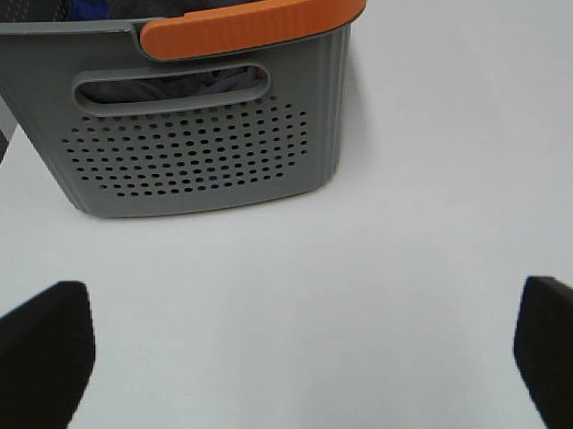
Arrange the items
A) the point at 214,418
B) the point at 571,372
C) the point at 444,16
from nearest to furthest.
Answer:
the point at 571,372 → the point at 214,418 → the point at 444,16

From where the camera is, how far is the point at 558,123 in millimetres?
500

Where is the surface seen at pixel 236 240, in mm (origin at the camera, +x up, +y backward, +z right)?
(-20, -437, -40)

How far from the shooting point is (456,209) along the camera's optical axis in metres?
0.445

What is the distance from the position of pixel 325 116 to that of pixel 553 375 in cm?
30.3

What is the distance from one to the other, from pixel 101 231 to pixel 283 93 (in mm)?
199

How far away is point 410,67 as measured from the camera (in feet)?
1.847

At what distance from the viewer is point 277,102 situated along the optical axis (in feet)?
1.189

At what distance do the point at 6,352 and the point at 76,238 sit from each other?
37.6 centimetres

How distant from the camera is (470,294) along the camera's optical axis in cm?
39.7

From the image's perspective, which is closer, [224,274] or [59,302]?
[59,302]

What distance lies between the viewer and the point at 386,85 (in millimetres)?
546

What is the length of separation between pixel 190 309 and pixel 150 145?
0.400 feet

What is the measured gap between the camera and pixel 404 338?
379 mm

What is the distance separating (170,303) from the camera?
40.6 centimetres

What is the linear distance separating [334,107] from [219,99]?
0.297 feet

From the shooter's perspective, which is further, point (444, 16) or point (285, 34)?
point (444, 16)

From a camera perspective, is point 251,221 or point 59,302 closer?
point 59,302

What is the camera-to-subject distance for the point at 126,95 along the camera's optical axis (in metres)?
0.378

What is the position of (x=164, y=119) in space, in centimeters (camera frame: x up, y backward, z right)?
(6.3, -35.7, -8.0)

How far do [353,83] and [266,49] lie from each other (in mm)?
245

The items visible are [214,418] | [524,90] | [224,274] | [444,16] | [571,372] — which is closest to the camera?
[571,372]

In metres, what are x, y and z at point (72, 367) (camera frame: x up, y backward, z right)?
(-0.031, -0.114, -0.043)
